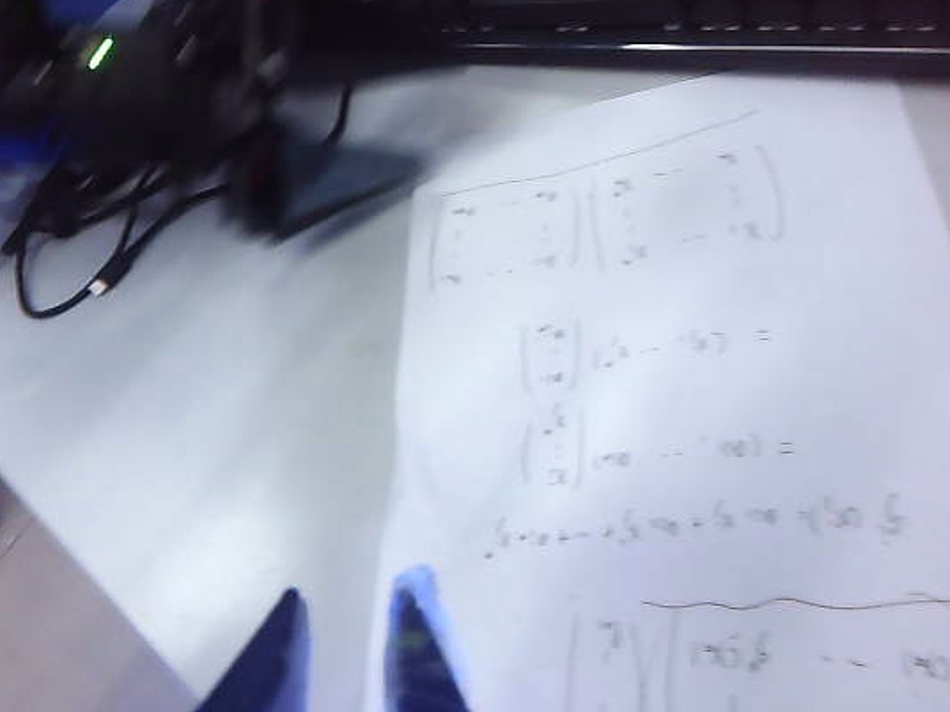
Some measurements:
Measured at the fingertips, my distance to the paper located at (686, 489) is 206 millimetres.
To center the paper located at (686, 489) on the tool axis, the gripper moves 95 millimetres right and 121 millimetres down.
